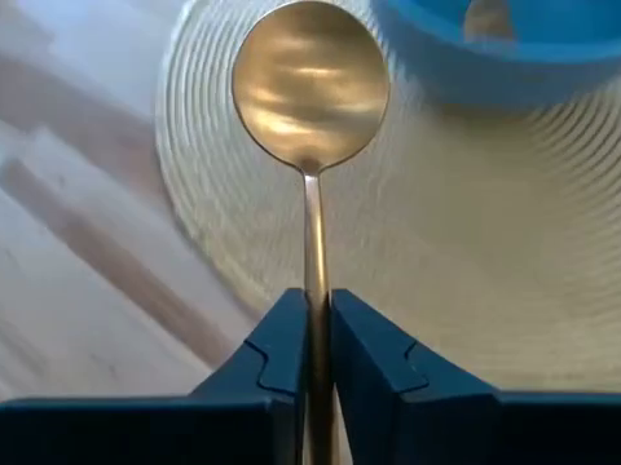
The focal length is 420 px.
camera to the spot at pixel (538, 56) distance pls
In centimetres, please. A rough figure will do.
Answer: 16
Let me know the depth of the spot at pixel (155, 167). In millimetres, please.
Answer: 234
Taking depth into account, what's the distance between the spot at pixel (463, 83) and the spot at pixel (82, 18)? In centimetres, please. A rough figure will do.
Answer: 25
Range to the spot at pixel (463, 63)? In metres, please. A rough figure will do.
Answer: 0.17
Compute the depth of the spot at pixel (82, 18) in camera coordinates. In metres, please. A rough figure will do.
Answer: 0.28
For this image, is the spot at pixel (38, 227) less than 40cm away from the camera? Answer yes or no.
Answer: yes
